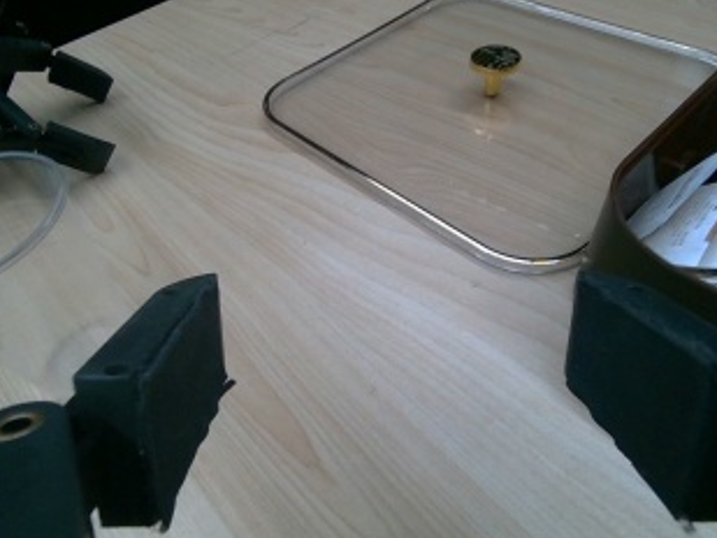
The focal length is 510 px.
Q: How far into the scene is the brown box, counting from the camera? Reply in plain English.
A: The camera is 21.1 cm from the brown box.
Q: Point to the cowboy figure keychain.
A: I can't spot any cowboy figure keychain.
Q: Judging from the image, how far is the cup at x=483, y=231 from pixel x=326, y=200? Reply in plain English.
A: The camera can't see the cup from here.
